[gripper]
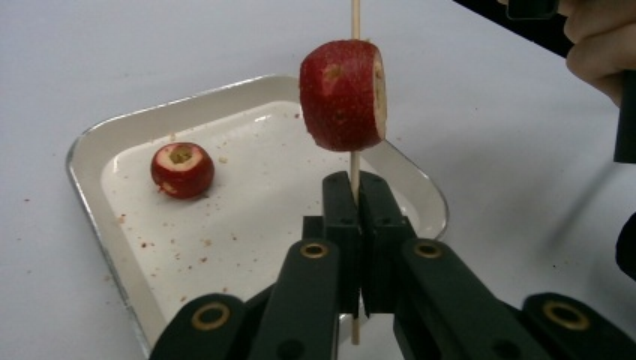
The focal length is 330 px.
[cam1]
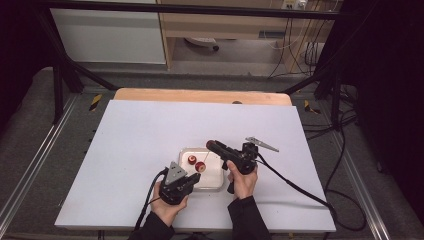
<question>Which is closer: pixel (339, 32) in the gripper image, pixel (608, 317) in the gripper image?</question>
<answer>Pixel (608, 317) in the gripper image is nearer.</answer>
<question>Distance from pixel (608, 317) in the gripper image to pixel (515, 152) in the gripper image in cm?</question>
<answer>My estimate is 11.8cm.</answer>
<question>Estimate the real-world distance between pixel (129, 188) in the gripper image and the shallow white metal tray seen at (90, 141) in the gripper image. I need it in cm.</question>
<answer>~3.0cm</answer>
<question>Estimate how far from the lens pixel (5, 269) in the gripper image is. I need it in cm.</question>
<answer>Roughly 13.2cm.</answer>
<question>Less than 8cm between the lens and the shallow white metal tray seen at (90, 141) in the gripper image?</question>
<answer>No.</answer>
